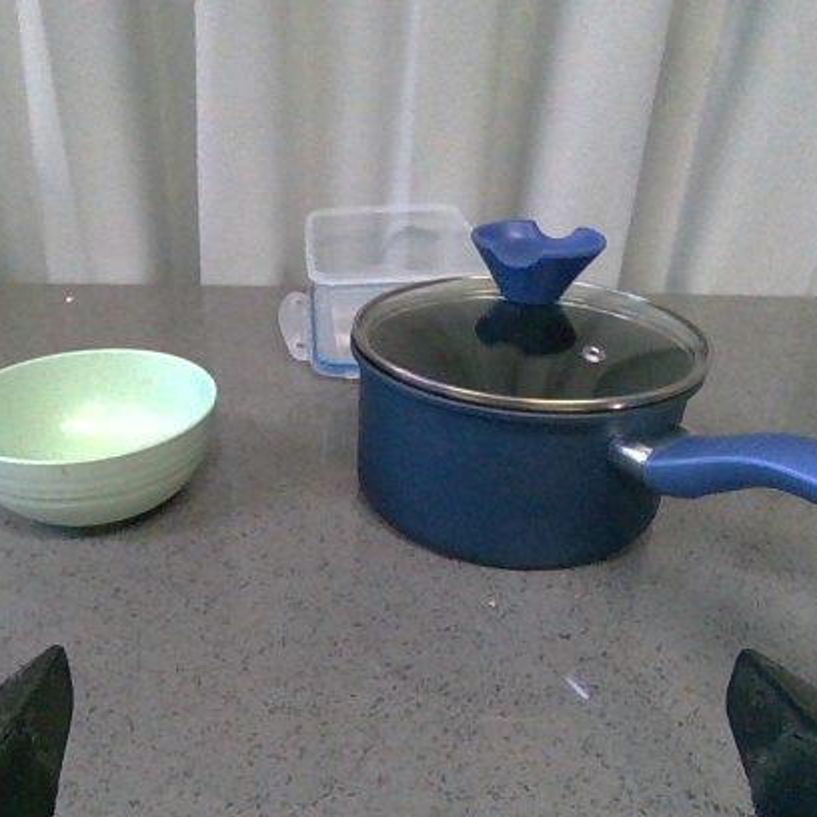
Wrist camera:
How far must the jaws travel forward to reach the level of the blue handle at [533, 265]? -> approx. 0.276 meters
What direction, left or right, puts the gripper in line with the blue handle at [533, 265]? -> right
